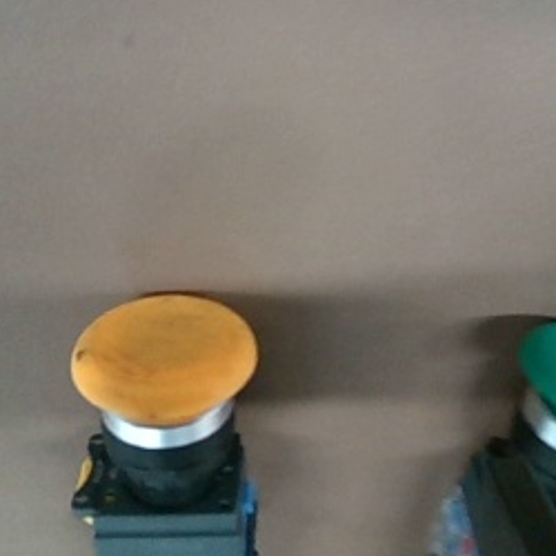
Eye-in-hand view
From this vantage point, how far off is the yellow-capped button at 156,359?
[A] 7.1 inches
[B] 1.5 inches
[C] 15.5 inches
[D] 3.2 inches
A
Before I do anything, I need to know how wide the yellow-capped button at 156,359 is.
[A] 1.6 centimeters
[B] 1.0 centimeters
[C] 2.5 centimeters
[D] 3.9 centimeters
D
